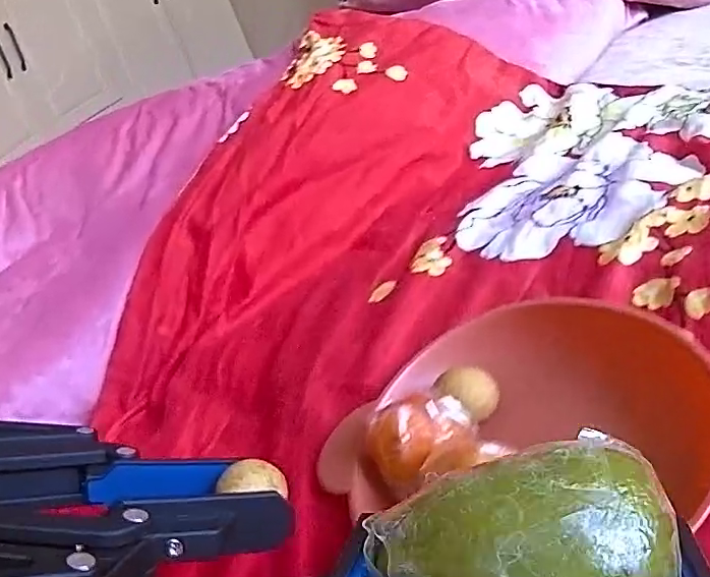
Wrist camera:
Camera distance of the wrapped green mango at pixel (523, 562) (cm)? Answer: 8.0 cm
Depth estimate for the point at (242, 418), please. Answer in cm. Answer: 34.4 cm
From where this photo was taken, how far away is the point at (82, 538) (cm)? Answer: 13.3 cm
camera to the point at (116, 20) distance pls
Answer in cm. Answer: 235.0 cm
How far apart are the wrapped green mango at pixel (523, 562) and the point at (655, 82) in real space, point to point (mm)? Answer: 616 mm
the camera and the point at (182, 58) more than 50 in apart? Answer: Yes
